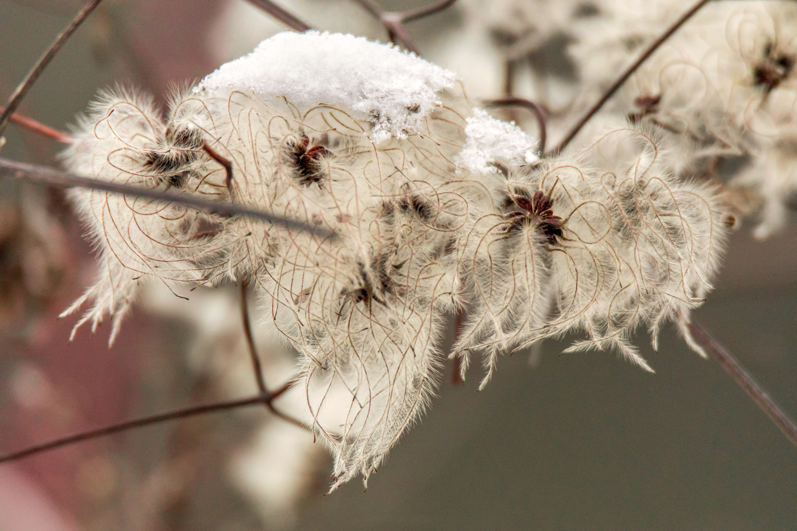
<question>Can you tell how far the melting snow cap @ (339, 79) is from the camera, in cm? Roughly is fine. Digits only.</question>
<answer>13</answer>
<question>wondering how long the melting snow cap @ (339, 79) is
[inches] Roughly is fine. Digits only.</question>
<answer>2</answer>
